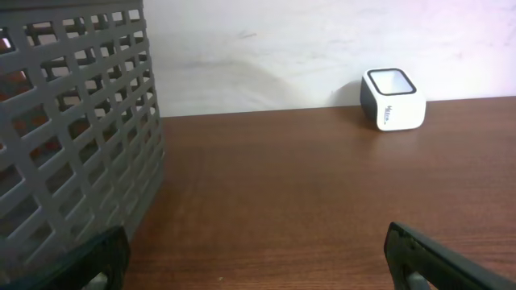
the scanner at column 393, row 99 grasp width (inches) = 4.6
